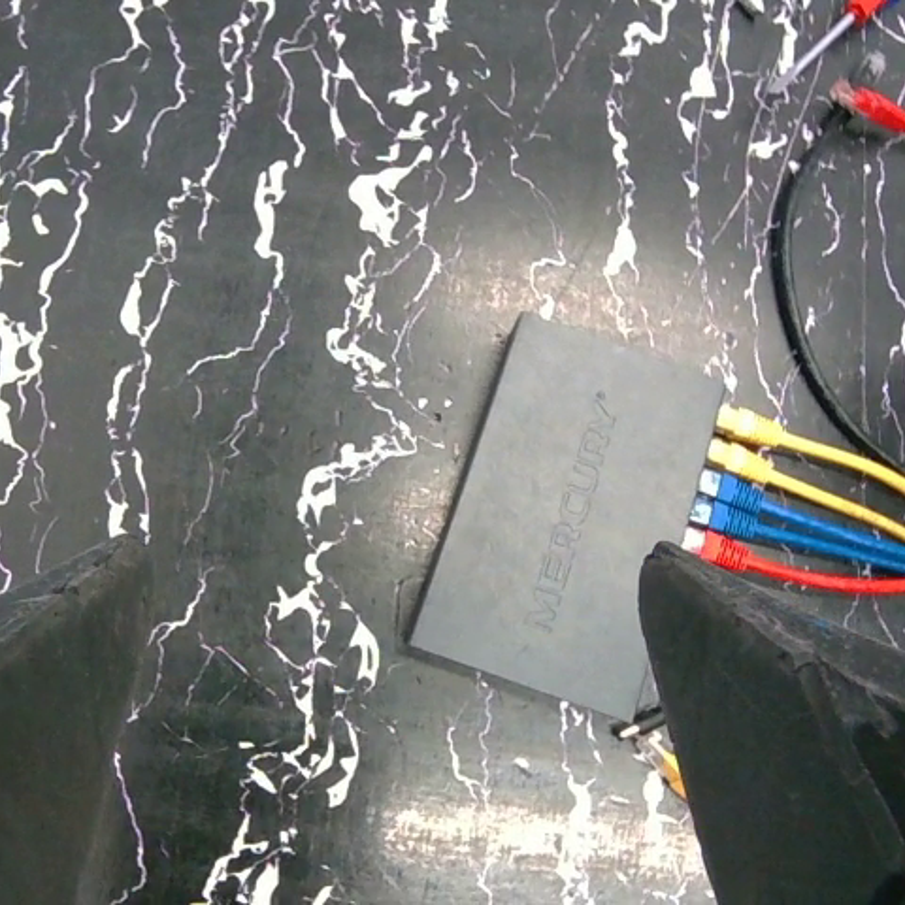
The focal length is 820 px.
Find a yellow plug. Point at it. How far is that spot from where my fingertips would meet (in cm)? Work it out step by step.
Where the fingertips would meet: pixel (394, 557), depth ≈ 14.9 cm
Yellow plug: pixel (753, 428), depth ≈ 37.6 cm
Ahead = object depth - fingertip depth = 37.6 - 14.9 = 22.7 cm
Right of the fingertips ≈ 16.2 cm
Down from the fingertips ≈ -3.2 cm
Straight-line distance = √(ahead² + right² + down²) = √(22.7² + 16.2² + (-3.2)²) = 28.1 cm
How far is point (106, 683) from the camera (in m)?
0.128
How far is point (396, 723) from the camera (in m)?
0.358
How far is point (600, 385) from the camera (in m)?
0.367
